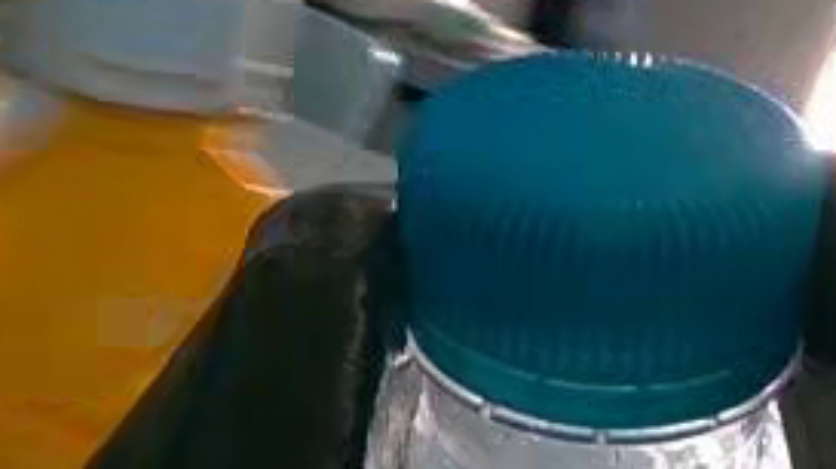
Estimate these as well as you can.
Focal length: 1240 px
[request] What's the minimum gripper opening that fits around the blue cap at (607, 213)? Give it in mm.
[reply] 28 mm
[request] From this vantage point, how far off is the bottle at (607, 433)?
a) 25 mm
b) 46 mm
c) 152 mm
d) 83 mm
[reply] d) 83 mm
